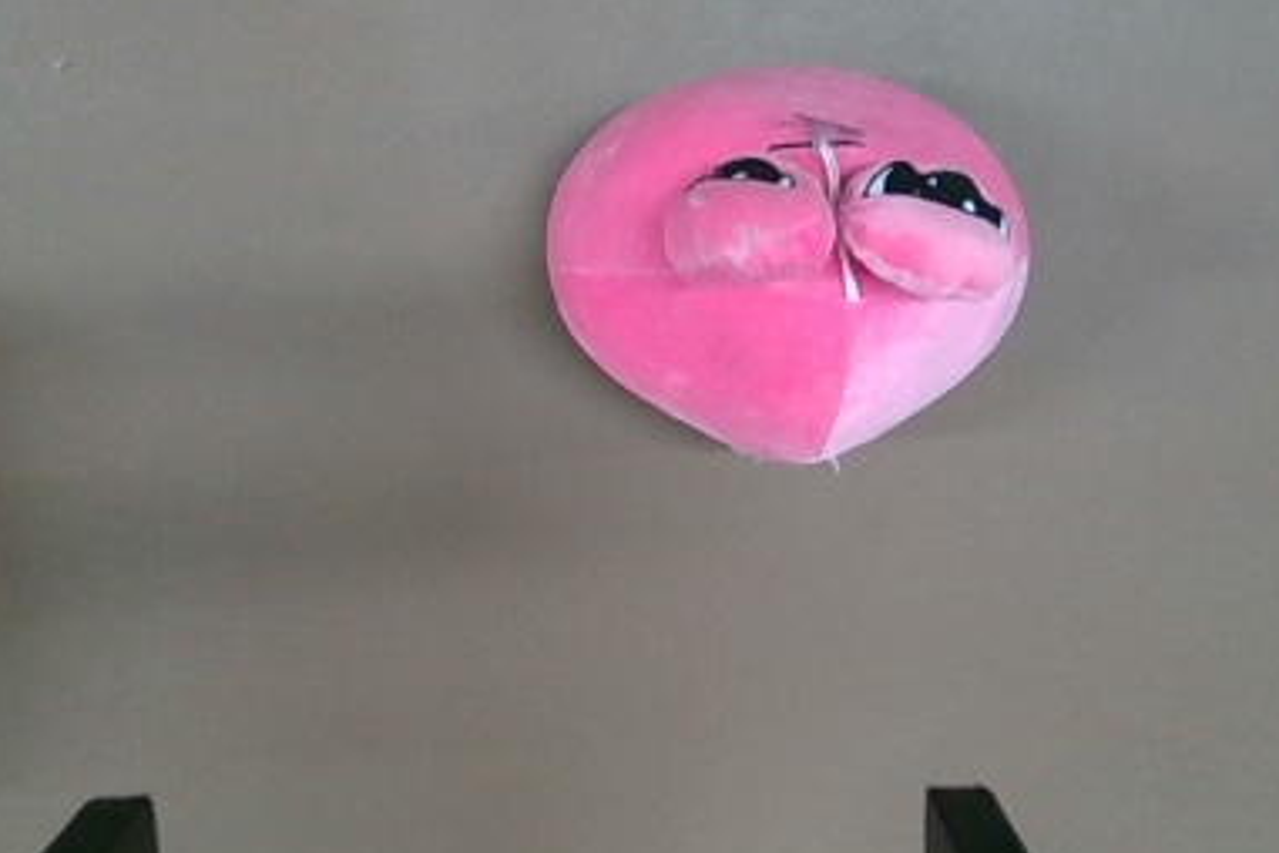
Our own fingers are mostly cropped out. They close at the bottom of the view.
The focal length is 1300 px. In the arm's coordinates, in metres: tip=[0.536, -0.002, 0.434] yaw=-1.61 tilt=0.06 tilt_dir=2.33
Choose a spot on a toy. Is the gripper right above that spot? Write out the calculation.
Toy: pixel (783, 243)
Going straight down, the gripper lands at: (633, 358)
Offset right in the picture ≈ 0.048 m
Offset up in the picture ≈ 0.052 m
Picture right, in the arm's axes = (cos(yaw), sin(yaw)) = (cos(-1.61), sin(-1.61)) = (-0.039, -0.999)
Picture up, in the arm's axes = (-sin(yaw), cos(yaw)) = (0.999, -0.039)
Move = offset right × picture right + offset up × picture up = 0.048 × (-0.039, -0.999) + 0.052 × (0.999, -0.039) = (0.050, -0.050) m
New position = tip + move = (0.536, -0.002) + (0.050, -0.050) = (0.586, -0.052) m
Distance to move = √(0.050² + (-0.050)²) = 0.071 m
Lined up (within 0.02 m)? 0.071 ≥ 0.02, so no
